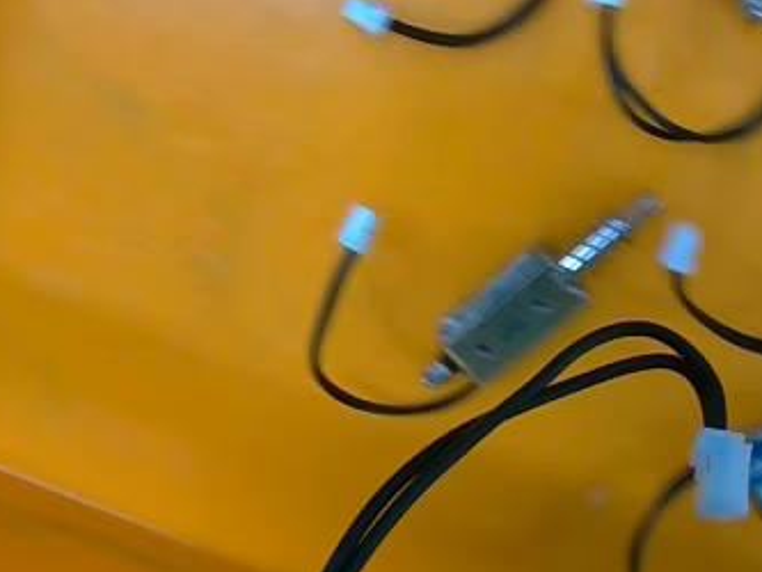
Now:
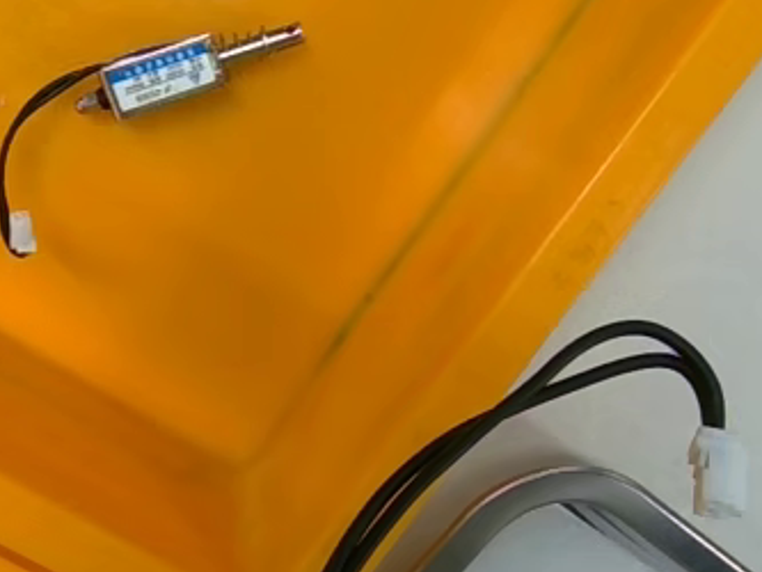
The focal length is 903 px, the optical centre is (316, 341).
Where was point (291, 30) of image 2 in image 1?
out of view
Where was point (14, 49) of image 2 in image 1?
[615, 441]
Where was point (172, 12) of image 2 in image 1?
out of view
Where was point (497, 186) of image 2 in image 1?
out of view
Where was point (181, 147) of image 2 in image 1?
out of view
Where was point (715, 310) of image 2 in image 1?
out of view
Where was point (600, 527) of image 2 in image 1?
out of view
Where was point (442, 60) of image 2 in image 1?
out of view
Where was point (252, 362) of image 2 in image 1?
out of view
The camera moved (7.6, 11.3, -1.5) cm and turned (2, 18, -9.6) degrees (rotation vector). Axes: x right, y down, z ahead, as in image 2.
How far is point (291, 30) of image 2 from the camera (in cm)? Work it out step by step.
Match in image 1: out of view, so can't triangulate
Depth ~ 23.0 cm
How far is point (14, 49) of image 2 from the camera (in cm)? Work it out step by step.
Match in image 1: (615, 441)
Lens distortion: small
Corrected for the turn = (615, 441) rotated by (-2, -18, 9.6) degrees = (301, 491)
Parallax in y = 491 - 49 = 442 px
Pixels from centre = 491 - 341 = 150 px
Depth = (focal length * move down - pixels from centre * move ahead) / parallax = (903 * 11.3 - 150 * (-1.5)) / 442 = (10203.9 - (-225)) / 442 = 10428.9 / 442 = 23.6 cm
